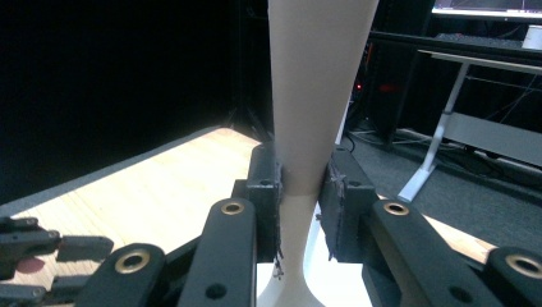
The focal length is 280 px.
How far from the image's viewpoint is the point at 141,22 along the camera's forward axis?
1055mm

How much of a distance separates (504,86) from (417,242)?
1.91m

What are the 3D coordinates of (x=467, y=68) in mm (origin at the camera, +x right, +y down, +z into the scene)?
(934, -403, 1310)

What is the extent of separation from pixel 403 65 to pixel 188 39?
1.13 metres

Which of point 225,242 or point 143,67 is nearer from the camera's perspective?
point 225,242

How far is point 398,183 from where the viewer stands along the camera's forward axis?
1.56 m

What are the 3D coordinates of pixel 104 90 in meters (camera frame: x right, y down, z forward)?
(-0.626, -0.237, 1.038)

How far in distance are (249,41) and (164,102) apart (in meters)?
0.53

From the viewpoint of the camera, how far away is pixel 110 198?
45.5 centimetres

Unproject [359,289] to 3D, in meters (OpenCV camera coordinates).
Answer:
(0.105, 0.160, 0.324)

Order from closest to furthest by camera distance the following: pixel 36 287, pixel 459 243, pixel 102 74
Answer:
pixel 36 287
pixel 459 243
pixel 102 74

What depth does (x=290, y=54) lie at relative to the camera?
6.0 centimetres

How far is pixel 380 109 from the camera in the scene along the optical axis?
1.87 m

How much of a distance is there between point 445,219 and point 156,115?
4.701 feet

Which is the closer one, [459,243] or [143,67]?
[459,243]

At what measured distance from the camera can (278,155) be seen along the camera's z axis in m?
0.09

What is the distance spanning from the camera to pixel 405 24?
146.3 centimetres

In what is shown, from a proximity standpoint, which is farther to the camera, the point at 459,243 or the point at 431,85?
the point at 431,85

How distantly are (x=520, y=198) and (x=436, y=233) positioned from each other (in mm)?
1944

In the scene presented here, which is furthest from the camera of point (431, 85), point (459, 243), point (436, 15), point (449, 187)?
point (431, 85)

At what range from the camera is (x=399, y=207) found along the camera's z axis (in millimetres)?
71

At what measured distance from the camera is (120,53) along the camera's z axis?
1039 mm

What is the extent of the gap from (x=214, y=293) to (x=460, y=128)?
1739mm
